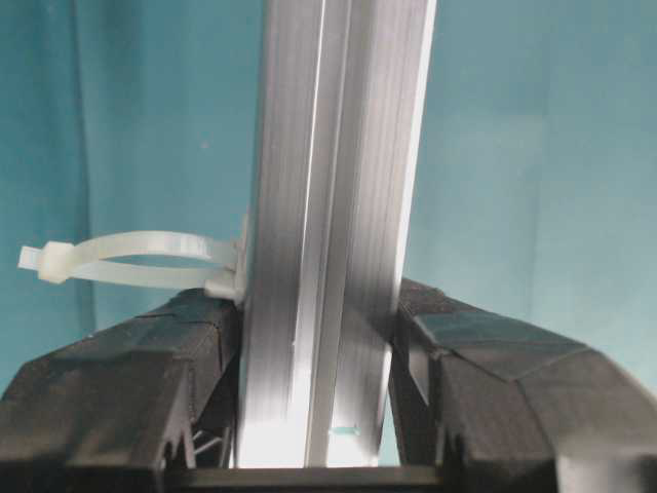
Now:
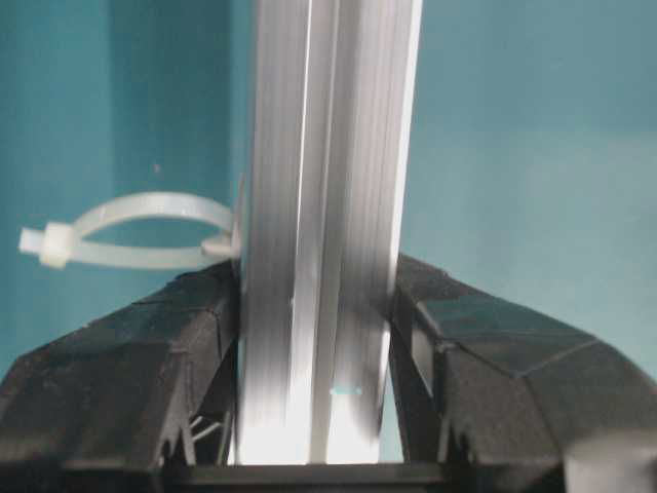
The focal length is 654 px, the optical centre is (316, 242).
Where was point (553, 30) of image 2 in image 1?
[450, 130]
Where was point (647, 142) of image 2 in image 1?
[512, 193]
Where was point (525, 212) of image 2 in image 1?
[444, 238]
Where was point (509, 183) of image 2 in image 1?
[433, 220]
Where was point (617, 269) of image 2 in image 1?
[504, 272]
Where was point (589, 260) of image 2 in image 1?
[487, 267]
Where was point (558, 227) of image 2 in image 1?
[466, 247]
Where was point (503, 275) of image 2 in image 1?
[434, 279]
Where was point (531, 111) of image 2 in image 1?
[442, 177]
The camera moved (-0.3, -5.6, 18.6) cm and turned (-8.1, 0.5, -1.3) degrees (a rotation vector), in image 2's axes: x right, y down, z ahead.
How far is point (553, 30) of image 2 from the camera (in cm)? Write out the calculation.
Match in image 1: (450, 130)
Lens distortion: small
With the camera's turn undone = (450, 130) rotated by (8.1, -0.5, 1.3) degrees = (452, 35)
Parallax in x = 452 - 553 = -101 px
Pixels from centre = 452 - 316 = 136 px
Depth = (focal length * move right - pixels from centre * move ahead) / parallax = (654 * (-0.3) - 136 * 18.6) / (-101) = (-196.2 - 2529.6) / (-101) = -2725.8 / (-101) = 27.0 cm
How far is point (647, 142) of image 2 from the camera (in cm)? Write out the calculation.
Match in image 1: (512, 193)
Lens distortion: small
With the camera's turn undone = (512, 193) rotated by (8.1, -0.5, 1.3) degrees = (512, 103)
Parallax in x = 512 - 647 = -135 px
Pixels from centre = 512 - 316 = 196 px
Depth = (focal length * move right - pixels from centre * move ahead) / parallax = (654 * (-0.3) - 196 * 18.6) / (-135) = (-196.2 - 3645.6) / (-135) = -3841.8 / (-135) = 28.5 cm
